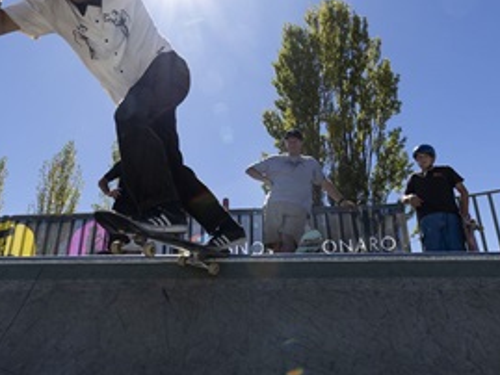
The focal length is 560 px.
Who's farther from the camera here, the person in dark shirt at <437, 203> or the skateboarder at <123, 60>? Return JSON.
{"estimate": "person in dark shirt"}

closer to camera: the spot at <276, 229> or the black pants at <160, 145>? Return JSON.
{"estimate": "black pants at <160, 145>"}

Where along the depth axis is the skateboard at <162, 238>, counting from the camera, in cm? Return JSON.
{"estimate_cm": 222.3}

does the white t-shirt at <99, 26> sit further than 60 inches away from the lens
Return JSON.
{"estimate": true}

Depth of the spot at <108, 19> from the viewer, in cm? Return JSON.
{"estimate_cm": 229.2}

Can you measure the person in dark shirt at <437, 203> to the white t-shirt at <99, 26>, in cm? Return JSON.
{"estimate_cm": 334.9}

